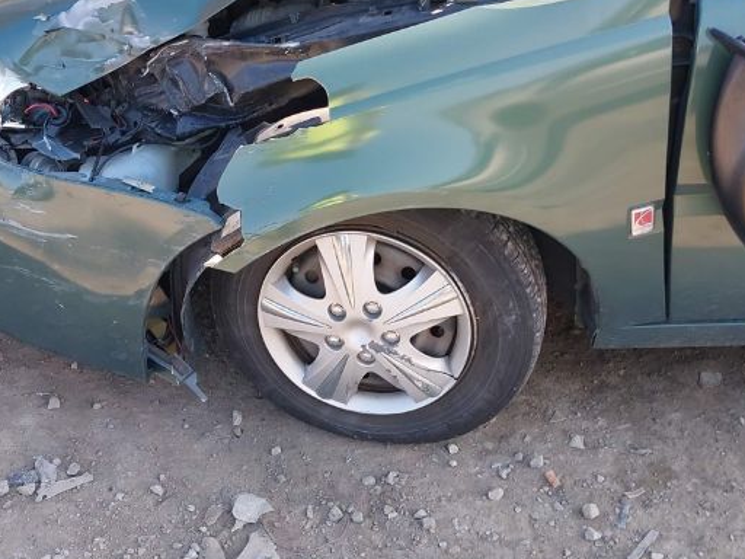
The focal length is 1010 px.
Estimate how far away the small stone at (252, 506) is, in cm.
252.0
